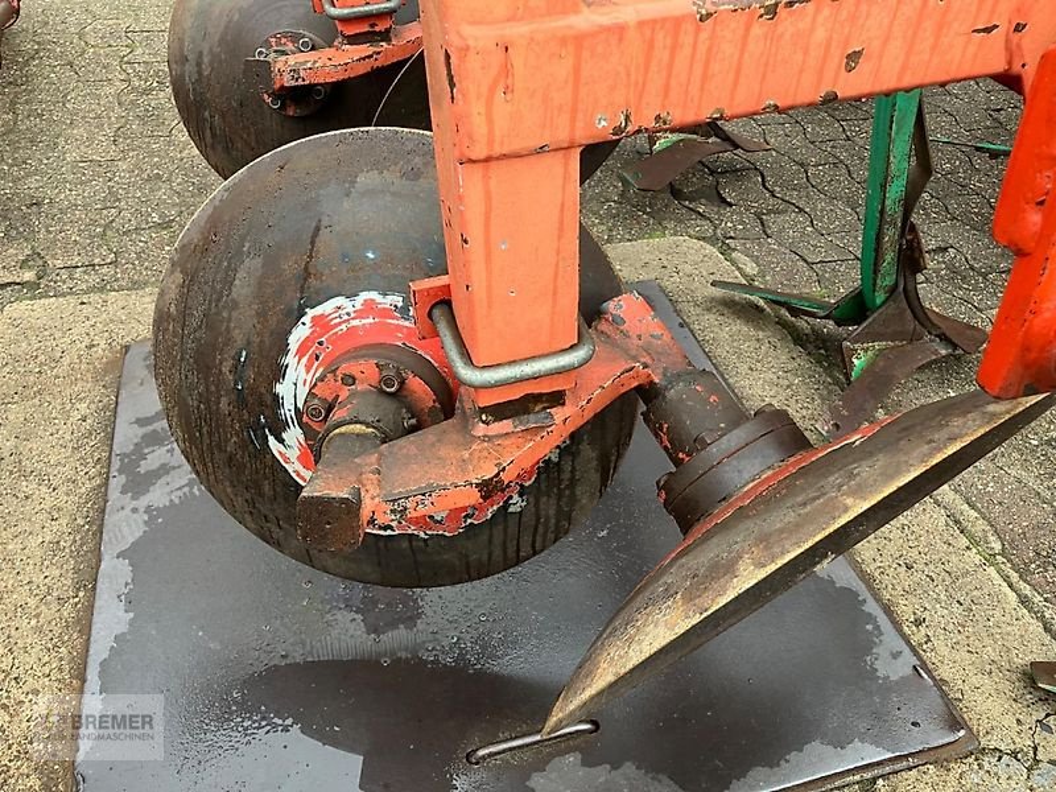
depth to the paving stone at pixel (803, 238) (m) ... 2.39
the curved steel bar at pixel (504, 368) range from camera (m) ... 1.29
